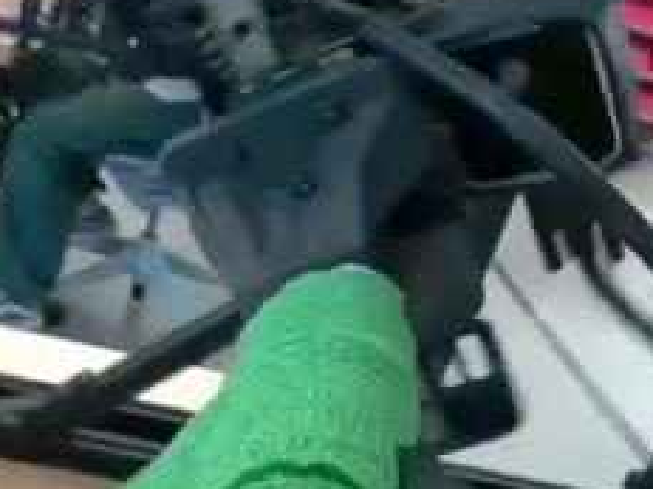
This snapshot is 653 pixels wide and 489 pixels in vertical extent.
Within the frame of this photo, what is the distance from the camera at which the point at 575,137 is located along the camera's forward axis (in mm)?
246

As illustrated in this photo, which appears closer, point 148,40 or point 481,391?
point 148,40

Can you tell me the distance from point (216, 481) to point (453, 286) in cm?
16.0

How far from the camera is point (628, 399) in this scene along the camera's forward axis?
129.77 inches

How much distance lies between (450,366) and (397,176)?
0.059m

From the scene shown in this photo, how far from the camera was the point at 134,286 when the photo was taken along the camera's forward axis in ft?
8.937

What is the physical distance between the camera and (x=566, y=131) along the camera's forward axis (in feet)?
0.808

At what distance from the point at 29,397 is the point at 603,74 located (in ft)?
1.501

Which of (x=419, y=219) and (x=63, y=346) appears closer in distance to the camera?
(x=419, y=219)

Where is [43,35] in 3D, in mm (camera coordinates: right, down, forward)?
(-639, -468, 2079)

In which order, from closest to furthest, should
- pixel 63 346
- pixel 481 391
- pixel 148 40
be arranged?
pixel 148 40 < pixel 481 391 < pixel 63 346

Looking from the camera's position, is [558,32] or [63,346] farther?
[63,346]

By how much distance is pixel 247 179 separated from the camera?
0.210m

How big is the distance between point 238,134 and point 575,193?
0.090m

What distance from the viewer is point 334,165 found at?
0.207 metres

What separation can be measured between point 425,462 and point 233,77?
0.445ft

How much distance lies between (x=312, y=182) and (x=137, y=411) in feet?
1.467

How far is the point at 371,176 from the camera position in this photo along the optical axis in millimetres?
210

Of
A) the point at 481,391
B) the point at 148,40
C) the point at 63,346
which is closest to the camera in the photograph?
the point at 148,40

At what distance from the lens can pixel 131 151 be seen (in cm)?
227.8

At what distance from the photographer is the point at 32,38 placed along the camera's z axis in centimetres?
202.8

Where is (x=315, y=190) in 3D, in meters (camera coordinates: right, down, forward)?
(-0.003, -0.012, 0.208)

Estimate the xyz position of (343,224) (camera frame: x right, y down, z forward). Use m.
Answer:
(0.003, -0.004, 0.208)
